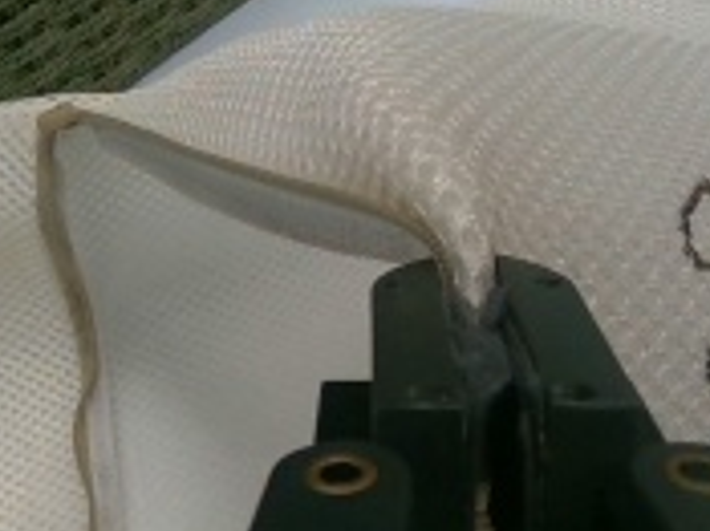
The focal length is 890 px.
### quick check: the spot at pixel (168, 18) or the spot at pixel (582, 354) closer to cam? Reply in plain English.
The spot at pixel (582, 354) is the nearer one.

### quick check: the spot at pixel (403, 464) or the spot at pixel (119, 484) closer to cam? Reply in plain English.
The spot at pixel (403, 464) is the nearer one.

### quick check: the spot at pixel (119, 443) or the spot at pixel (464, 476) closer to cam? Reply in plain English.
The spot at pixel (464, 476) is the nearer one.

### In this photo, does the spot at pixel (610, 403) lie less than 12 cm from the point the shot was taken from?
Yes

### Tell me how far it is between the spot at pixel (168, 18) and the spot at pixel (610, 403). Reply in plain English.
approx 34.0 cm

### distance from the spot at pixel (119, 443) to the spot at pixel (464, 476)? Reply in plain English.
Estimated: 20.1 cm.

### The spot at pixel (119, 484) from the spot at pixel (582, 354), distance? Reply in plain English.
Approximately 20.2 cm.

